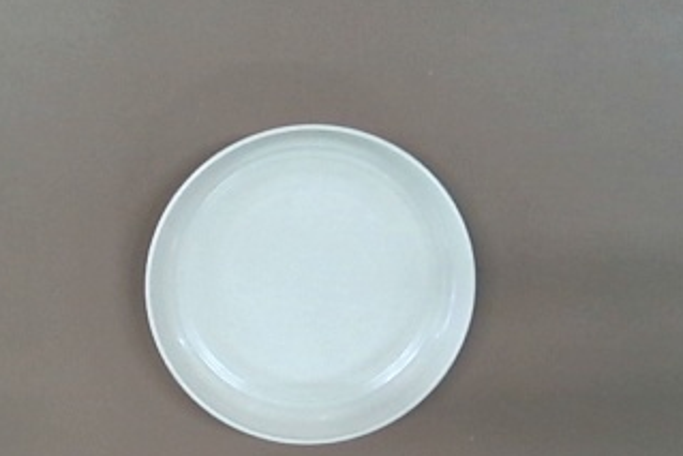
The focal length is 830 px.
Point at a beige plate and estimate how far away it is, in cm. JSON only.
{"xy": [313, 285], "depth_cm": 52.0}
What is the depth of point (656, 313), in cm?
52.8
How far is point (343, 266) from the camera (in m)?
0.52
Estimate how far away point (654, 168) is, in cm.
50.1
